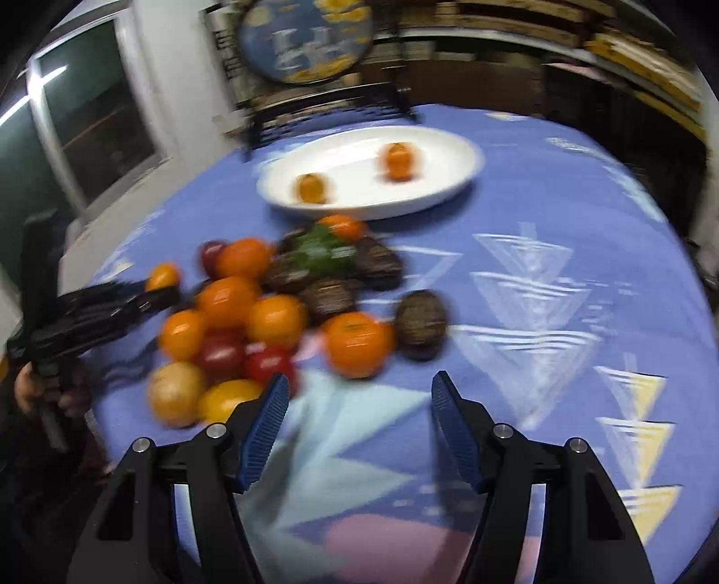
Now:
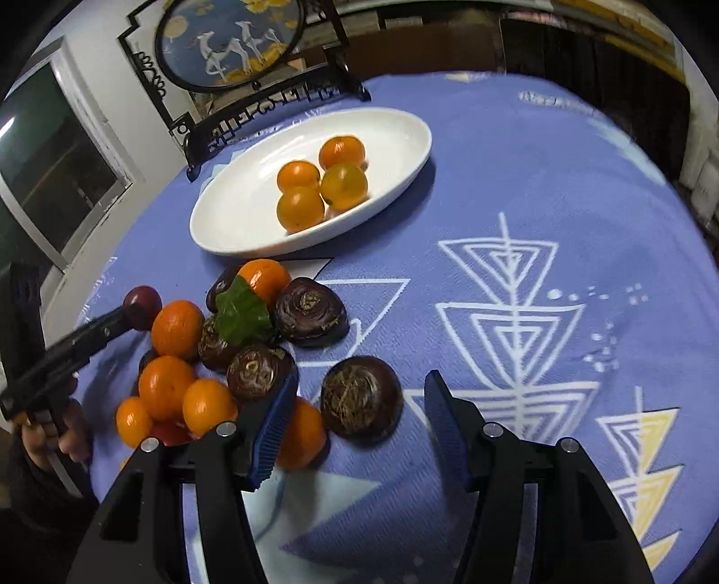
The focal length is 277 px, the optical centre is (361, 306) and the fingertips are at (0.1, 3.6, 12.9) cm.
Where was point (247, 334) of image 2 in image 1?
[323, 268]
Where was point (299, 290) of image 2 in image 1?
[368, 243]
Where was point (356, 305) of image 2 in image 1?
[408, 265]
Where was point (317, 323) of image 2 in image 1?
[383, 268]
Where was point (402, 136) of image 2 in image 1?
[453, 152]
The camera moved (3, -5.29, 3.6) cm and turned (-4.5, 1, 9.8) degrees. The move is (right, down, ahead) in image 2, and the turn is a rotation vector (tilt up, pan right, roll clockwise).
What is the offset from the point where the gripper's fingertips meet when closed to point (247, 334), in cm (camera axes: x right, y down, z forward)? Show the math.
Same point in image 1: (323, 268)
Lens distortion: small
Corrected for the turn = (323, 268) rotated by (4.5, -1, -9.8) degrees = (310, 253)
Disparity in y = 253 - 334 = -81 px
Pixels from centre = 253 - 306 = -53 px
Depth = (focal length · move down - pixels from centre · move ahead) / disparity = (277 · (-5.29) - (-53) · 3.6) / (-81) = (-1465.33 - (-190.8)) / (-81) = -1274.53 / (-81) = 15.7 cm
Right of the camera ≈ -6.9 cm
Down from the camera ≈ 1.7 cm
Offset = (right, down, depth) - fingertips = (-6.9, 1.7, 15.7) - (0.1, 3.6, 12.9) = (-7.0, -1.9, 2.8) cm
Between the fingers? no
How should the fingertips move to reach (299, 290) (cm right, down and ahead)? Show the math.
Same point in image 1: (368, 243)
Lens distortion: small
Corrected for the turn = (368, 243) rotated by (4.5, -1, -9.8) degrees = (350, 220)
Disparity in y = 220 - 290 = -70 px
Pixels from centre = 220 - 306 = -86 px
Depth = (focal length · move down - pixels from centre · move ahead) / disparity = (277 · (-5.29) - (-86) · 3.6) / (-70) = (-1465.33 - (-309.6)) / (-70) = -1155.73 / (-70) = 16.5 cm
Right of the camera = (x - centre x) · depth / focal length = (299 - 361) · 16.5 / 277 = -3.7 cm
Down from the camera = (y - centre y) · depth / focal length = (290 - 306) · 16.5 / 277 = -1.0 cm
Offset = (right, down, depth) - fingertips = (-3.7, -1.0, 16.5) - (0.1, 3.6, 12.9) = (-3.8, -4.6, 3.6) cm
Between the fingers? no
